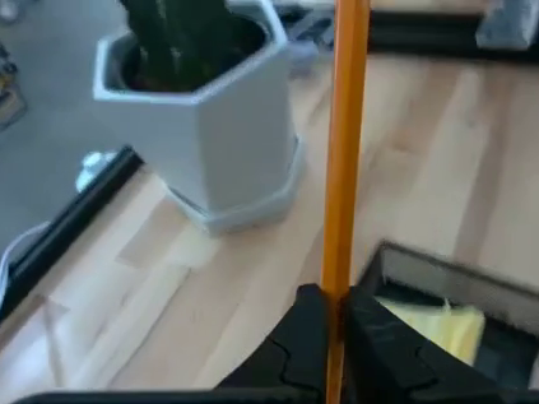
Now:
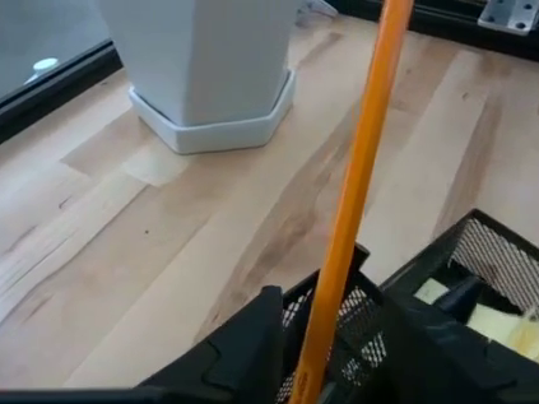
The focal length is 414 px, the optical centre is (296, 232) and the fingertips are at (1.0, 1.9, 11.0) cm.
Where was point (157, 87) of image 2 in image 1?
[182, 186]
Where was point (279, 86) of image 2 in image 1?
[289, 156]
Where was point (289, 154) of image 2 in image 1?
[307, 220]
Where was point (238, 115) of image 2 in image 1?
[257, 194]
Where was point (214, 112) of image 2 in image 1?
[235, 197]
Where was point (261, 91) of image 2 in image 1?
[273, 167]
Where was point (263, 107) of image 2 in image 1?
[277, 182]
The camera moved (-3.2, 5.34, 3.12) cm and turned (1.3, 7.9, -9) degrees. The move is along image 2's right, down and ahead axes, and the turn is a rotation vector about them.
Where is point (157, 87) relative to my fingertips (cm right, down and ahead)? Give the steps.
In image 1: (182, 186)
Lens distortion: small
Without the rotation = (182, 186) rotated by (-1.3, -7.9, 9) degrees = (127, 171)
Disparity in y = 171 - 87 = 84 px
Pixels from centre = 171 - 232 = -61 px
Depth = (focal length * move down - pixels from centre * move ahead) / disparity = (414 * 5.34 - (-61) * 3.12) / 84 = (2210.76 - (-190.32)) / 84 = 2401.08 / 84 = 28.6 cm
Right of the camera = (x - centre x) * depth / focal length = (157 - 296) * 28.6 / 414 = -9.6 cm
Down from the camera = (y - centre y) * depth / focal length = (87 - 232) * 28.6 / 414 = -10.0 cm
Offset = (right, down, depth) - fingertips = (-9.6, -10.0, 28.6) - (1.0, 1.9, 11.0) = (-10.6, -11.9, 17.6) cm
If I closed now, would that point be between the fingertips? no
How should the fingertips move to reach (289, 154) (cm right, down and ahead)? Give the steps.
In image 1: (307, 220)
Lens distortion: small
Without the rotation = (307, 220) rotated by (-1.3, -7.9, 9) degrees = (251, 227)
Disparity in y = 227 - 154 = 73 px
Pixels from centre = 227 - 232 = -5 px
Depth = (focal length * move down - pixels from centre * move ahead) / disparity = (414 * 5.34 - (-5) * 3.12) / 73 = (2210.76 - (-15.6)) / 73 = 2226.36 / 73 = 30.5 cm
Right of the camera = (x - centre x) * depth / focal length = (289 - 296) * 30.5 / 414 = -0.5 cm
Down from the camera = (y - centre y) * depth / focal length = (154 - 232) * 30.5 / 414 = -5.7 cm
Offset = (right, down, depth) - fingertips = (-0.5, -5.7, 30.5) - (1.0, 1.9, 11.0) = (-1.5, -7.6, 19.5) cm
If I closed now, would that point be between the fingertips? no
